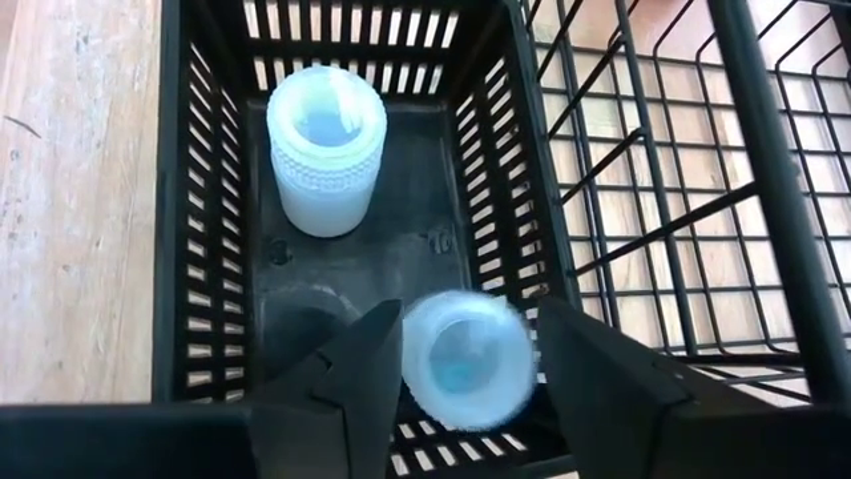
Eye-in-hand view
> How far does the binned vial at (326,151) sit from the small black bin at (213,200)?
4.5 centimetres.
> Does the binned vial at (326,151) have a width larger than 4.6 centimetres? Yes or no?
No.
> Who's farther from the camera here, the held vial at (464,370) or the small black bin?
The small black bin.
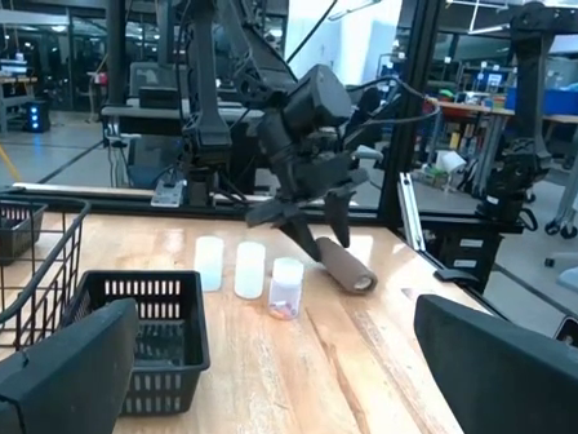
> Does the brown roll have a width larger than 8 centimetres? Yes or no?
No.
